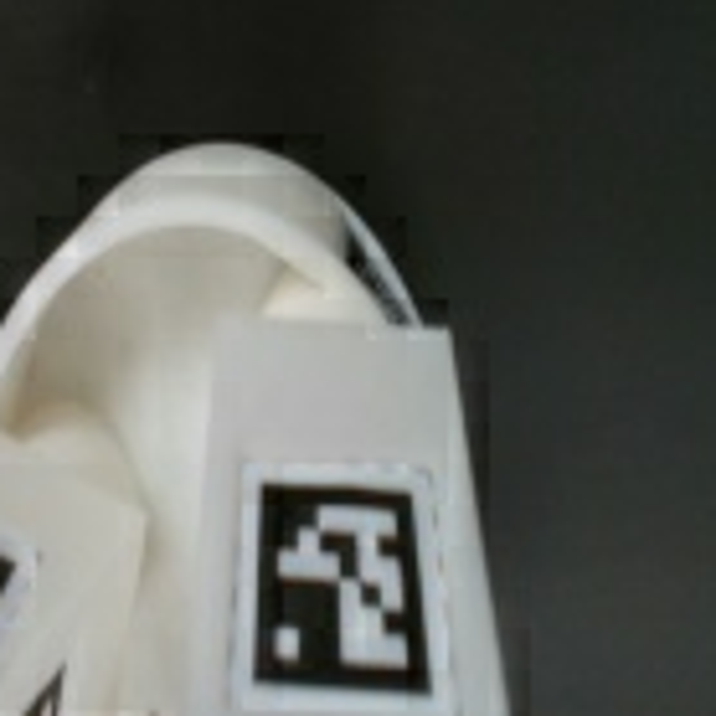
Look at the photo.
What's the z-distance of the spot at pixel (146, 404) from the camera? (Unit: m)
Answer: About 0.153 m.
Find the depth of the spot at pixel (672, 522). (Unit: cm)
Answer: About 17.8 cm.
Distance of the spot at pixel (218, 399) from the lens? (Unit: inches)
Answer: About 4.0 in.
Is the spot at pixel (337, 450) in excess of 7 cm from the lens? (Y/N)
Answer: Y.
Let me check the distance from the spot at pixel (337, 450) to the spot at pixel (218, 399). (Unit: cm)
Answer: About 1.6 cm.
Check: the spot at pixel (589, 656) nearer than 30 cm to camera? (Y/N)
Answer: Y.
